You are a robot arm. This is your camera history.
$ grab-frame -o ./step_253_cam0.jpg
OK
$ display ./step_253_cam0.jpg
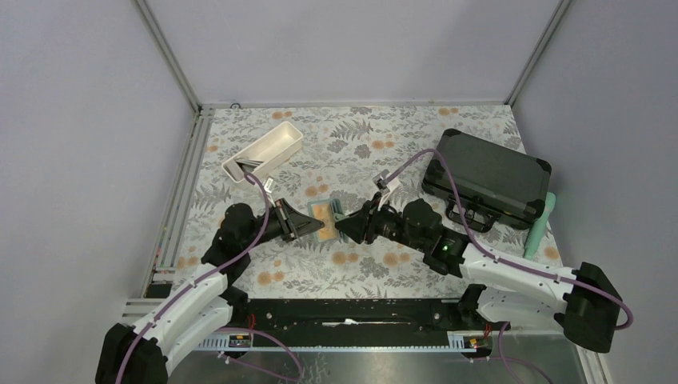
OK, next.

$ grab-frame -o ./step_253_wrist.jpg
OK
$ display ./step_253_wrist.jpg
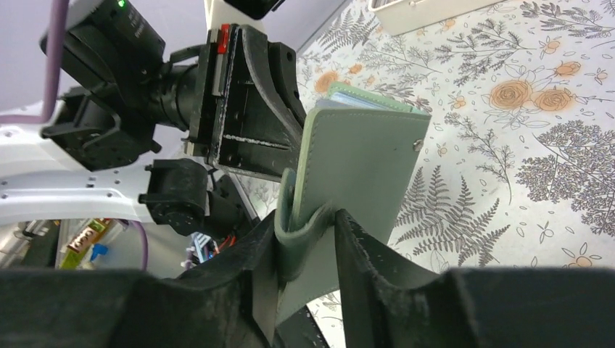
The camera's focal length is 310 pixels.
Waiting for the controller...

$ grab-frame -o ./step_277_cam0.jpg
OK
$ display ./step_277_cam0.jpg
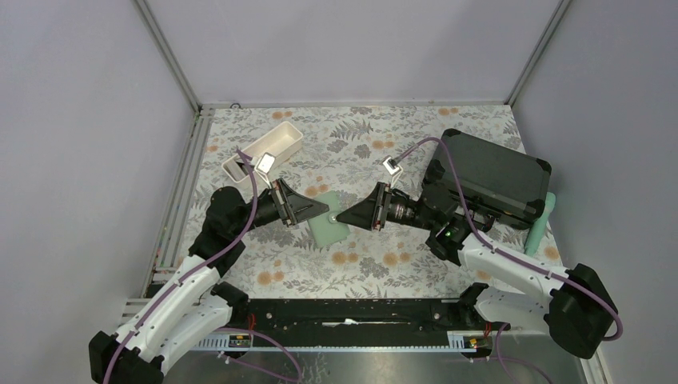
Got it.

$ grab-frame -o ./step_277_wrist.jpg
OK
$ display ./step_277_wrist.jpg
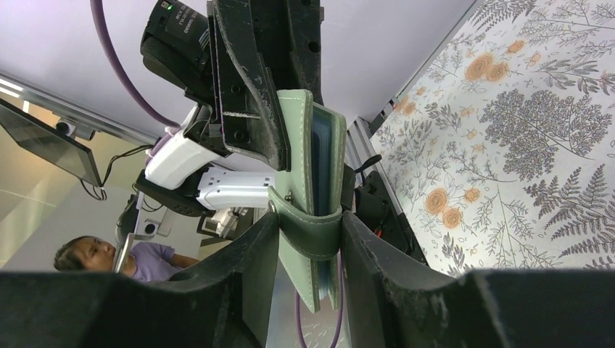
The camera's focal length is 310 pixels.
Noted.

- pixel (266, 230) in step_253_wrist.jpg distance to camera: 4.5 in
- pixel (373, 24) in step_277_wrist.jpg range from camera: 25.1 in
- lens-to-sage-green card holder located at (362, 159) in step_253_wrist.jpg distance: 5.6 in
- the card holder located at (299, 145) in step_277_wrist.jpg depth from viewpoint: 5.4 in
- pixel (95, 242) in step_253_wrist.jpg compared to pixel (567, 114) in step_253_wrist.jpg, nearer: pixel (567, 114) in step_253_wrist.jpg
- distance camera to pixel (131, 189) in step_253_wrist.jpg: 15.0 in
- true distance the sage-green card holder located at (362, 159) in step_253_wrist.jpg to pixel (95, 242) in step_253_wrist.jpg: 32.4 in
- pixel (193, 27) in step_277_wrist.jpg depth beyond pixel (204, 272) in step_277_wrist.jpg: 7.9 in
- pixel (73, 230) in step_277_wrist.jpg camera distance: 82.5 in
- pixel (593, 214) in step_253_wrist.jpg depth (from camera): 10.3 in
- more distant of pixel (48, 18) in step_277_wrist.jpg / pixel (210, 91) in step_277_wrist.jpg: pixel (48, 18) in step_277_wrist.jpg
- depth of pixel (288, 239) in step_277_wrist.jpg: 5.8 in
